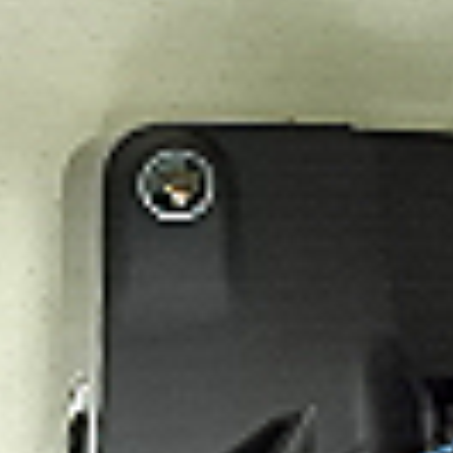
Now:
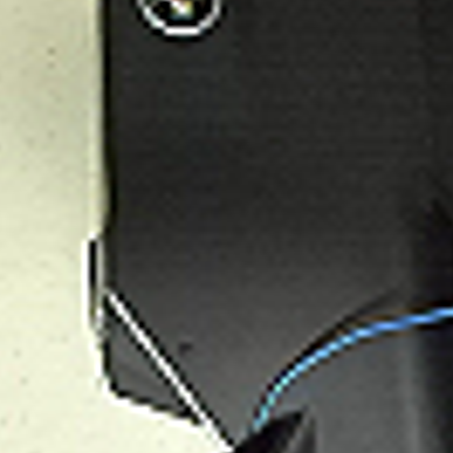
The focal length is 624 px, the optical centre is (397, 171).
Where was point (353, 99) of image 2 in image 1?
[326, 274]
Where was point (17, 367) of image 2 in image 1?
out of view
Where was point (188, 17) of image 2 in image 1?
[182, 202]
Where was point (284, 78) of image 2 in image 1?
[267, 257]
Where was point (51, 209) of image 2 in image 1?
out of view
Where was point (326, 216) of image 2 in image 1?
[302, 385]
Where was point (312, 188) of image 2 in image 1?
[290, 359]
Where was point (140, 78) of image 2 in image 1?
[138, 262]
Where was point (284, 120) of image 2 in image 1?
[266, 295]
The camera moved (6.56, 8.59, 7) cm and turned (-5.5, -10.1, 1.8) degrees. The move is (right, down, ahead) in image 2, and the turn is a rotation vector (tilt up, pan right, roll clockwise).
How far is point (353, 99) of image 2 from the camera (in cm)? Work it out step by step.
Match in image 1: (326, 274)
Lens distortion: small
Without the rotation = (326, 274) rotated by (5.5, 10.1, -1.8) degrees = (439, 213)
Disparity in y = 213 - 99 = 114 px
Pixels from centre = 213 - 171 = 42 px
Depth = (focal length * move down - pixels from centre * move ahead) / disparity = (624 * 8.59 - 42 * 7) / 114 = (5360.16 - 294) / 114 = 5066.16 / 114 = 44.4 cm
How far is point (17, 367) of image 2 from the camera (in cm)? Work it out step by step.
Match in image 1: out of view, so can't triangulate
Estimated depth ≈ 61.8 cm
